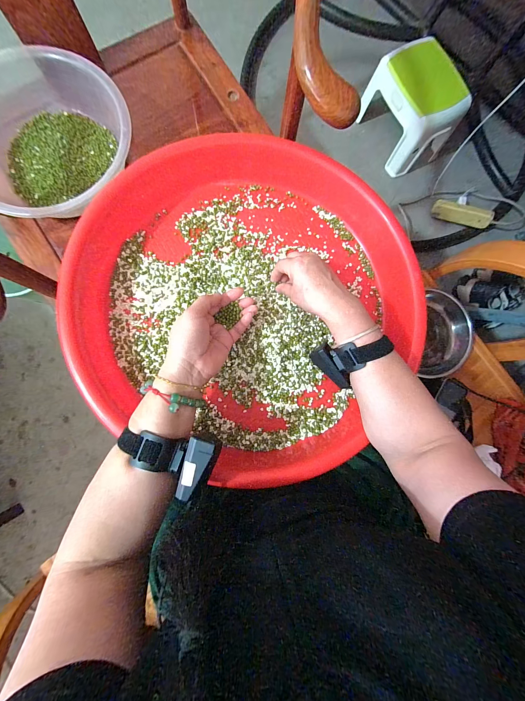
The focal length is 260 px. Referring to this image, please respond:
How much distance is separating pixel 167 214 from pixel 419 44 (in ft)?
3.38

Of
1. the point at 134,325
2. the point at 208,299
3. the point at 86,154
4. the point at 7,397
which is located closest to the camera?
the point at 208,299

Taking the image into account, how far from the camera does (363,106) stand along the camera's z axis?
959mm

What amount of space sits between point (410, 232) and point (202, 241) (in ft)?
2.92

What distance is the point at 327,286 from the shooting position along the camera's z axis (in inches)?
13.56

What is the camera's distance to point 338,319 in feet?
1.11

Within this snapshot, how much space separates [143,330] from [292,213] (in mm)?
329

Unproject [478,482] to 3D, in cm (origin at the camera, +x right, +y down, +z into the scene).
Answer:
(20.6, 12.6, 25.2)

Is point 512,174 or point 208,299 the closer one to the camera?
point 208,299

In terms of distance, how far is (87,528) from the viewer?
10.28 inches

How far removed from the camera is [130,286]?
16.61 inches

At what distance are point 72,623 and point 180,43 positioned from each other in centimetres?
95.6

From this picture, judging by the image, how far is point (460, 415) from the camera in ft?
1.80

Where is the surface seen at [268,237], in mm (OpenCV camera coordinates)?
(10, -198, 463)

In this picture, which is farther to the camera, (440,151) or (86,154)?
(440,151)

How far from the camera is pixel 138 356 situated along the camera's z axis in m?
0.40

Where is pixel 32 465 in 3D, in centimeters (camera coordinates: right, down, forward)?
(-72.2, 36.1, 83.0)

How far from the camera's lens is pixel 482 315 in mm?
802

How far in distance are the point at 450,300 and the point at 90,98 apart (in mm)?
819

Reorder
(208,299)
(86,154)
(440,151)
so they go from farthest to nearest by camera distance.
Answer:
(440,151)
(86,154)
(208,299)

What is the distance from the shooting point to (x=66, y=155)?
507 mm

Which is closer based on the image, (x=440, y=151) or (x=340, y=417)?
(x=340, y=417)

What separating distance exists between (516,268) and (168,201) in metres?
0.61
